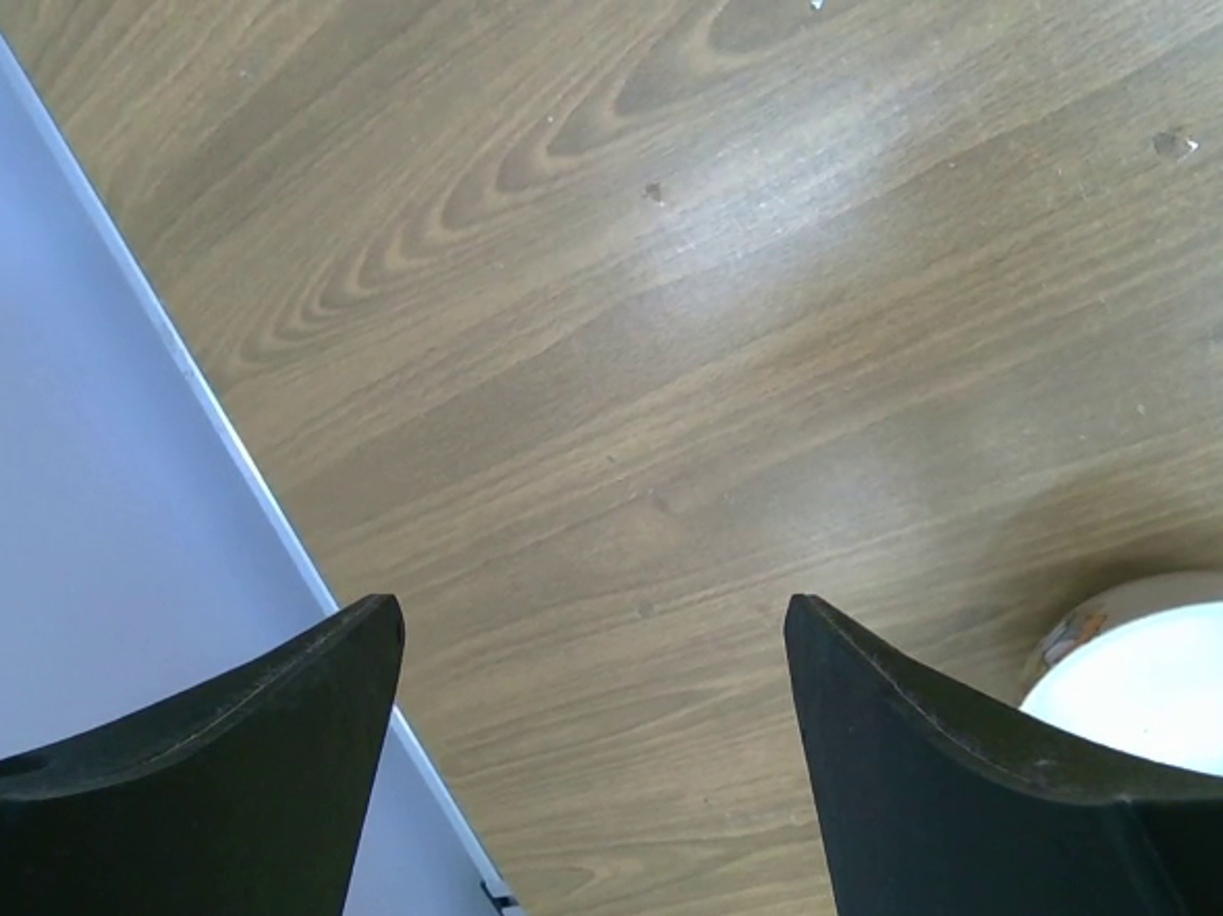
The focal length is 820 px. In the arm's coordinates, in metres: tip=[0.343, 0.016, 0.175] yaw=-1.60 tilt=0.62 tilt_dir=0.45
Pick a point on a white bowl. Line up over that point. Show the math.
White bowl: at (1180, 686)
Going straight down, the gripper lands at: (745, 422)
Offset right in the picture: about 0.152 m
Offset up in the picture: about -0.080 m
Picture right, in the arm's axes = (cos(yaw), sin(yaw)) = (cos(-1.60), sin(-1.60)) = (-0.029, -1.000)
Picture up, in the arm's axes = (-sin(yaw), cos(yaw)) = (1.000, -0.029)
Move = offset right * picture right + offset up * picture up = 0.152 * (-0.029, -1.000) + (-0.080) * (1.000, -0.029) = (-0.084, -0.150) m
New position = tip + move = (0.343, 0.016) + (-0.084, -0.150) = (0.259, -0.134) m
Distance to move = sqrt((-0.084)^2 + (-0.150)^2) = 0.172 m
Lined up to begin with (within 0.02 m)? 0.172 >= 0.02, so no
